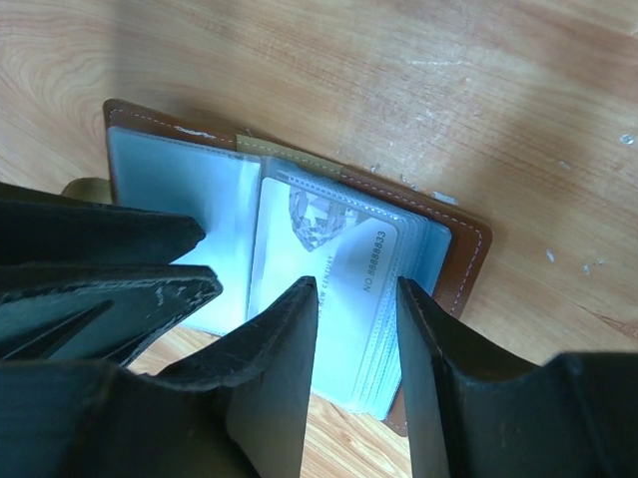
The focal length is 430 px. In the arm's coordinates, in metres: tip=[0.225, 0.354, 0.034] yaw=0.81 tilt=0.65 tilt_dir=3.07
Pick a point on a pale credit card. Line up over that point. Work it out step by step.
Pale credit card: pixel (338, 239)
Spot straight below the gripper: (352, 277)
Gap right in the picture ≈ -0.005 m
Gap up in the picture ≈ 0.014 m
Picture right, in the arm's axes = (cos(yaw), sin(yaw)) = (cos(0.81), sin(0.81)) = (0.689, 0.724)
Picture up, in the arm's axes = (-sin(yaw), cos(yaw)) = (-0.724, 0.689)
Move = gap right * picture right + gap up * picture up = -0.005 * (0.689, 0.724) + 0.014 * (-0.724, 0.689) = (-0.014, 0.006) m
New position = tip + move = (0.225, 0.354) + (-0.014, 0.006) = (0.211, 0.360) m
Distance to move = sqrt((-0.014)^2 + 0.006^2) = 0.015 m
Lined up before moving (within 0.02 m)? 0.015 < 0.02, so yes
